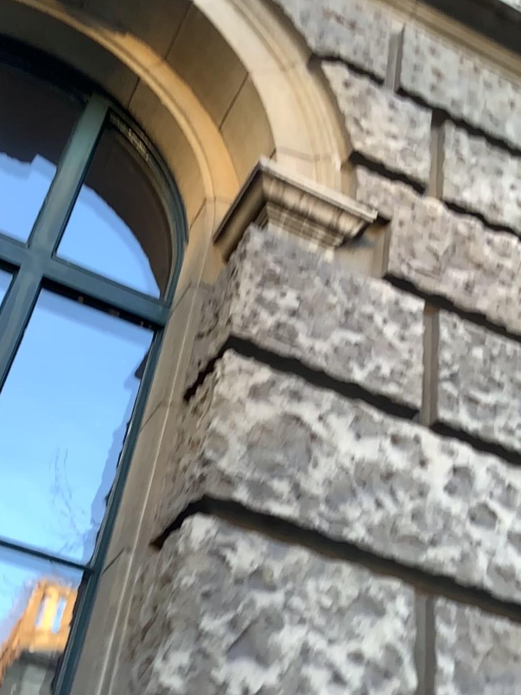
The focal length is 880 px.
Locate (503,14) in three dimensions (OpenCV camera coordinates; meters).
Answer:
(1.10, -1.51, 4.08)

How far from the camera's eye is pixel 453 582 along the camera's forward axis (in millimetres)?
2325

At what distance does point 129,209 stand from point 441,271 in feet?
6.56

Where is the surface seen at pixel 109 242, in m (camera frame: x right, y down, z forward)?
(-0.83, -0.58, 4.86)

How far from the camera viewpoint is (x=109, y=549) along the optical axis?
2.56m

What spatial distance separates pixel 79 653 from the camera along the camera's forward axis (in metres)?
2.44

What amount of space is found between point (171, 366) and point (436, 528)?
98 centimetres

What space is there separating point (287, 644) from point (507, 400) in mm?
1202

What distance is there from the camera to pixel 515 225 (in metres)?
3.35

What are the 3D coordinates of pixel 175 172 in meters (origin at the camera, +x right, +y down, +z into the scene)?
(-0.34, -0.70, 3.55)

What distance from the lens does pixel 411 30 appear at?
3.87 meters

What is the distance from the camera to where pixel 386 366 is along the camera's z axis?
264cm

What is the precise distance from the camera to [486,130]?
3636 millimetres

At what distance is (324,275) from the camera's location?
2.74m

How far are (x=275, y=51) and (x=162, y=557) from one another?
2093mm

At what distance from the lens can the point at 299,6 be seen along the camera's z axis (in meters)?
3.57

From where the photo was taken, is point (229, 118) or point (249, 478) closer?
point (249, 478)

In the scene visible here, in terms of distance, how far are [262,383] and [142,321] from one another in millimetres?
966

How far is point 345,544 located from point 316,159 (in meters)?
1.49
